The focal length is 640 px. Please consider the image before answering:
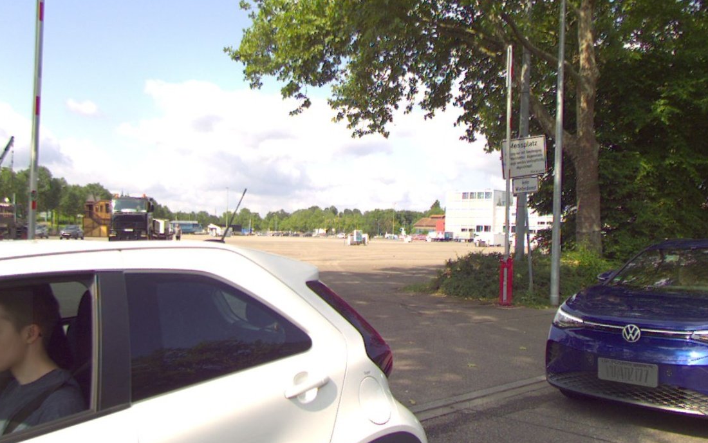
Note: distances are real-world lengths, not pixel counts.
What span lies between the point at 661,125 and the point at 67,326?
2097cm

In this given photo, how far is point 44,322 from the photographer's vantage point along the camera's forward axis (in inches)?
113

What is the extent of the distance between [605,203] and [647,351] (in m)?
13.7

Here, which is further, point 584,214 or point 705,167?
point 705,167

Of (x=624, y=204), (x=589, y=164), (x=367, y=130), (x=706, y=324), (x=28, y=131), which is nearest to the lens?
(x=706, y=324)

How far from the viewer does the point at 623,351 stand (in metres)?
5.41

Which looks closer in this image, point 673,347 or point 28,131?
point 673,347

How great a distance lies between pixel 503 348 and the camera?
8.80m

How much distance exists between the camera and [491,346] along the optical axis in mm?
8928

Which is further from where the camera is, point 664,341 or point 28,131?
point 28,131

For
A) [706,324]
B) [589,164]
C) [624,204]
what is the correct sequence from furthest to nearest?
[624,204] → [589,164] → [706,324]

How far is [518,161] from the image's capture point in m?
13.8

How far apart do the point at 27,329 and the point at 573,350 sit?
4561 mm

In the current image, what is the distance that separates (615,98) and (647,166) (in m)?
4.04

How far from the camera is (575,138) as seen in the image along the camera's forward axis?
1779 cm

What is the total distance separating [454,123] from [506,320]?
11919 millimetres

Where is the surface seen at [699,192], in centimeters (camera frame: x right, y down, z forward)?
(1148, -88, 2233)

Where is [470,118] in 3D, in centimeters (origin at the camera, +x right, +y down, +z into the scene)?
(387, -330, 2213)

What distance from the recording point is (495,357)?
26.7 ft

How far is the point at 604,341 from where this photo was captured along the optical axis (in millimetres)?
5550

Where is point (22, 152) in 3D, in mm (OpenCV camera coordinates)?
(-3535, -707, 6591)

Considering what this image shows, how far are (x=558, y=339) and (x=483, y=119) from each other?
71.7 feet

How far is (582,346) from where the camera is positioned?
565 centimetres
